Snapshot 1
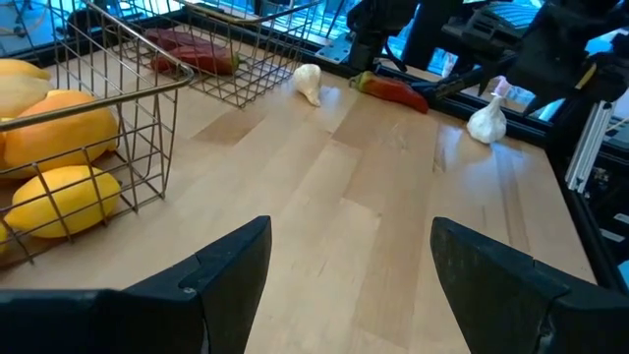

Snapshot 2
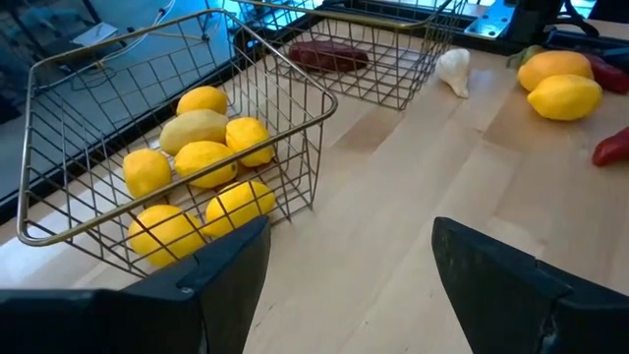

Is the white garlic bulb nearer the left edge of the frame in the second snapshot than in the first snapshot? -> no
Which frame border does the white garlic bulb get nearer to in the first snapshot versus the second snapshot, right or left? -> left
